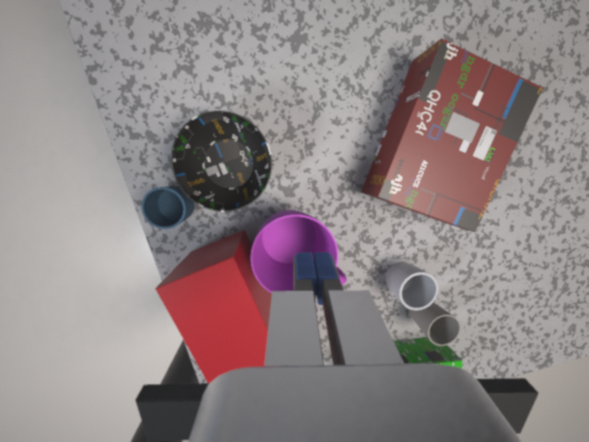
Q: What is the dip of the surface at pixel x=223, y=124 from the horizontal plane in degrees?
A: Approximately 59°.
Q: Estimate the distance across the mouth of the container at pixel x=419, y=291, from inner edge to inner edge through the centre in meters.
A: Approximately 0.049 metres.
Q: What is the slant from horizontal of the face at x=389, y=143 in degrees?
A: Approximately 90°.
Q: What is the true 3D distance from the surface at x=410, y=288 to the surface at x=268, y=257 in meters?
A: Approximately 0.226 metres.
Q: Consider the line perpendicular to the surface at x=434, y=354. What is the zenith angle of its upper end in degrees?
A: Approximately 90°.
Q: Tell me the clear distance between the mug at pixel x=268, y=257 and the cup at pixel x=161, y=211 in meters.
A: Approximately 0.090 metres.
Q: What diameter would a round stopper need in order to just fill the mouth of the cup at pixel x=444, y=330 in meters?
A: Approximately 0.045 metres.
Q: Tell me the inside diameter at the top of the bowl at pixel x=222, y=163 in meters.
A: Approximately 0.110 metres.
